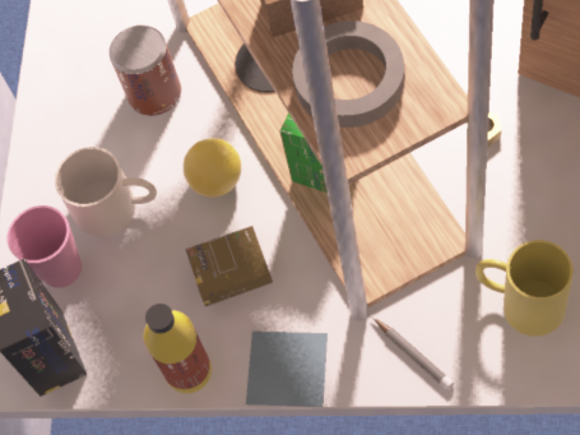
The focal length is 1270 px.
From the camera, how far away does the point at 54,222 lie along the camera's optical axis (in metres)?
1.554

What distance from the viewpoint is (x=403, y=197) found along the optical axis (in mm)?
1577

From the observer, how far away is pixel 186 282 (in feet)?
5.164

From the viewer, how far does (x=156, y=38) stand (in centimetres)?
160.9

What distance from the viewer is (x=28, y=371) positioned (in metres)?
1.461

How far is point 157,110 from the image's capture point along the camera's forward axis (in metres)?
1.673

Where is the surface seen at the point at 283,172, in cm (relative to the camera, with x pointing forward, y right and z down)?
(161.2, -0.8, -5.7)

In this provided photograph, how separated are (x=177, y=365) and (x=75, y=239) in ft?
0.917

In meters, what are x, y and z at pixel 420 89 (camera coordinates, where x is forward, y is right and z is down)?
(1.276, 0.130, -0.128)

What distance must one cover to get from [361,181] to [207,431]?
875 mm

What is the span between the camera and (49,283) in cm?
158.0

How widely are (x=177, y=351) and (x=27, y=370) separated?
7.40 inches

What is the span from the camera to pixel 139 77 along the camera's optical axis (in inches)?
63.00
